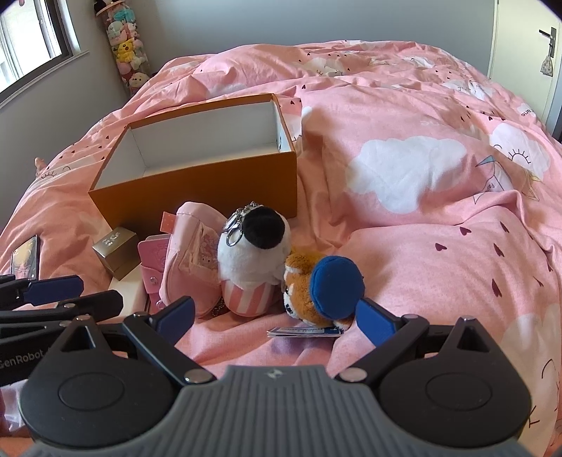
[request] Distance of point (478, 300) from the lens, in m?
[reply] 0.144
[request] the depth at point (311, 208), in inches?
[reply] 15.4
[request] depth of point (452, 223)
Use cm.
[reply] 26.0
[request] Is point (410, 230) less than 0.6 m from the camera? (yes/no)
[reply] Yes.
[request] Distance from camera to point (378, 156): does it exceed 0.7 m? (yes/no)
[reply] No.
